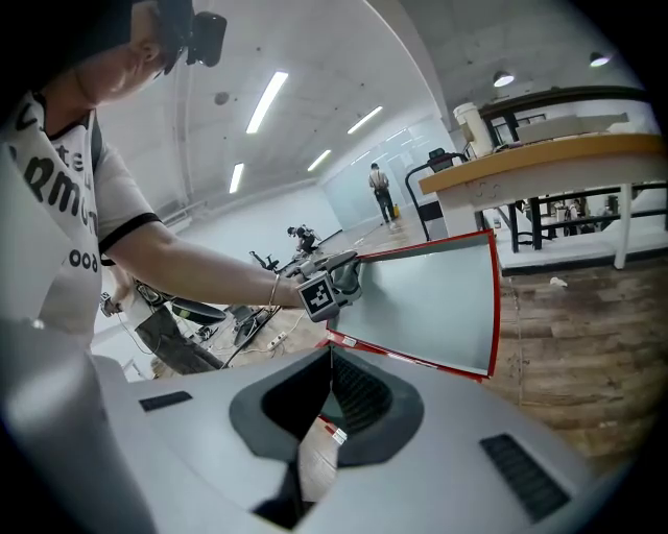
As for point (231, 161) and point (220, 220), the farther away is point (220, 220).
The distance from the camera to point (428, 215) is 1.15 m.
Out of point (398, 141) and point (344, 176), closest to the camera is point (398, 141).
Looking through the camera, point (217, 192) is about 3.56 m away.
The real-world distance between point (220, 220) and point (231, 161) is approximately 1.73 m.
